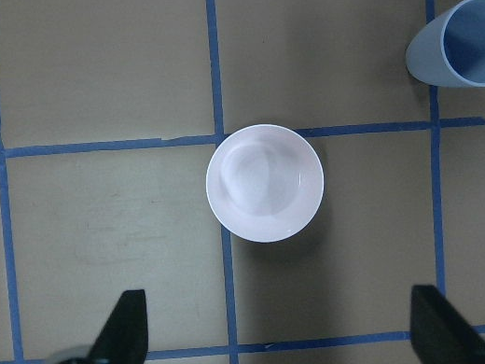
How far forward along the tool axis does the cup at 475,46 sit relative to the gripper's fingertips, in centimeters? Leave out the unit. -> 29.4
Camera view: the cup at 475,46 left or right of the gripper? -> right
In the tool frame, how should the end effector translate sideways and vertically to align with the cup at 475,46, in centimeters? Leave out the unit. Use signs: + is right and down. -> 22.1, -12.2
